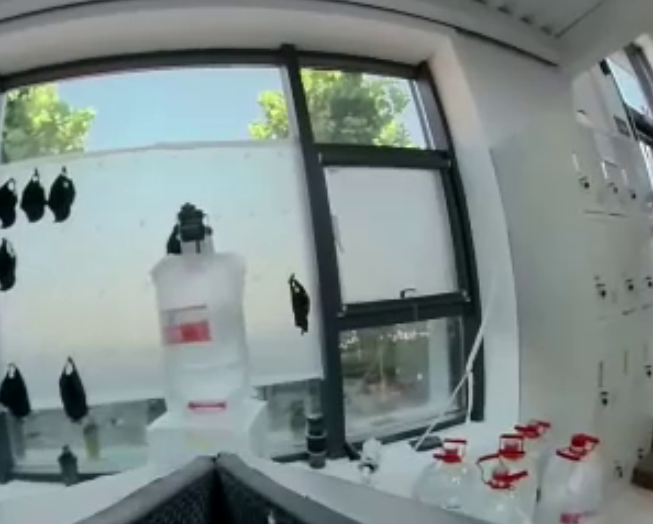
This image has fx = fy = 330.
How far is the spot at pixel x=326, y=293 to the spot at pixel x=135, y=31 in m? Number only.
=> 1.64
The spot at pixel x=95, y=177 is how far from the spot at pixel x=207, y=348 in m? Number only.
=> 1.16
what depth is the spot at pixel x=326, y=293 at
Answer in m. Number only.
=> 1.62
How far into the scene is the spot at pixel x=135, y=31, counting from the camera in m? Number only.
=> 1.34
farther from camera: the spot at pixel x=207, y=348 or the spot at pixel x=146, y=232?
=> spot at pixel x=146, y=232
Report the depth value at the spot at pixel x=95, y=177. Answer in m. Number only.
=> 1.34
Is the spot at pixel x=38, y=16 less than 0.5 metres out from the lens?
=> Nope
